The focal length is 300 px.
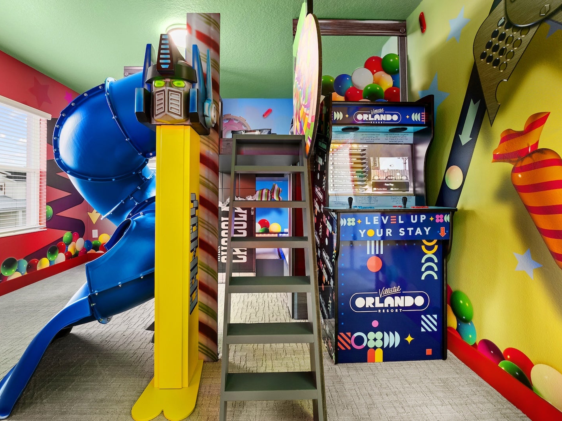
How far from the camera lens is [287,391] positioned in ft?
4.70

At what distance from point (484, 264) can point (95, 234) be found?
5558mm

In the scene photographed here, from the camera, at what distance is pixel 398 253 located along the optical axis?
2189 millimetres

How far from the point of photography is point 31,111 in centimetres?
384

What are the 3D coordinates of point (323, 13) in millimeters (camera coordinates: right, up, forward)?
(387, 1833, 2849)

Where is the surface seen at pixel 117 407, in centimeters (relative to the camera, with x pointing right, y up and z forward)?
(-90, -108, 163)

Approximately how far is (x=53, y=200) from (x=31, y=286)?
1.25 meters

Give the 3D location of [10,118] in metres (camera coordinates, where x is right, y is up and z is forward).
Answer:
(-3.33, 1.13, 3.58)

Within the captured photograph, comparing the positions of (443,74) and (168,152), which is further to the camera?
(443,74)

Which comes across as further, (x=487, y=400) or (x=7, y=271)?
(x=7, y=271)

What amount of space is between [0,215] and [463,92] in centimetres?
490

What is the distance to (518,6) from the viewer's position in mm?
1701

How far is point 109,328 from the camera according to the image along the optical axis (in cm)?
263

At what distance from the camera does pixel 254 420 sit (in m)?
1.56

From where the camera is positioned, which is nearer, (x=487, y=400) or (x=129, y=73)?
(x=487, y=400)

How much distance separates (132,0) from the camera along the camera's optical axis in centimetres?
262

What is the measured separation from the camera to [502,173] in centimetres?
186

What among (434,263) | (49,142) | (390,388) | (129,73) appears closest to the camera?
(390,388)

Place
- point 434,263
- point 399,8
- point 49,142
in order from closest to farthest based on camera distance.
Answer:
point 434,263
point 399,8
point 49,142

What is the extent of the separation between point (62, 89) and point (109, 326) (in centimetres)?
382

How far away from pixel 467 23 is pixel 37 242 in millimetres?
5238

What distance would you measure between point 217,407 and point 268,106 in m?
4.78

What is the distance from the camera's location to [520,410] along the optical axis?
1700 millimetres
